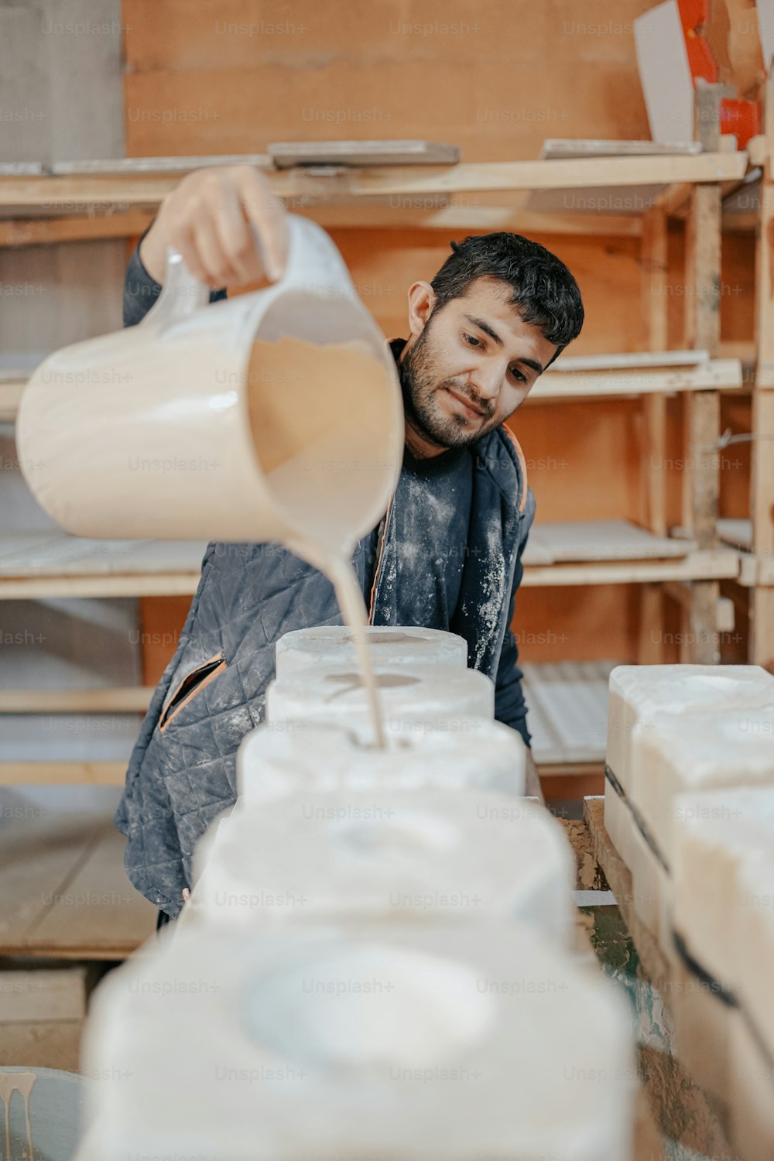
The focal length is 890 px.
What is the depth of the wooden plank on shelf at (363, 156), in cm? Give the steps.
Opposite edges: (269, 155), (460, 151)
Real size ≈ 35.7 cm
Size in the image = sqrt((460 - 269)^2 + (155 - 151)^2) = 191 px
Depth = focal length * real size / size in the image = 890 * 35.7 / 191 = 166.4 cm
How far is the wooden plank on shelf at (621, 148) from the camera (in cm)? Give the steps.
Opposite edges: (542, 149), (701, 149)
Real size ≈ 30.7 cm
Size in the image = 701 - 542 = 159 px
Depth = focal length * real size / size in the image = 890 * 30.7 / 159 = 171.8 cm
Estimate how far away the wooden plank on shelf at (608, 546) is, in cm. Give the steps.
Opposite edges: (524, 551), (693, 543)
Real size ≈ 35.7 cm
Size in the image = sqrt((693 - 524)^2 + (551 - 543)^2) = 169 px
Depth = focal length * real size / size in the image = 890 * 35.7 / 169 = 188.0 cm
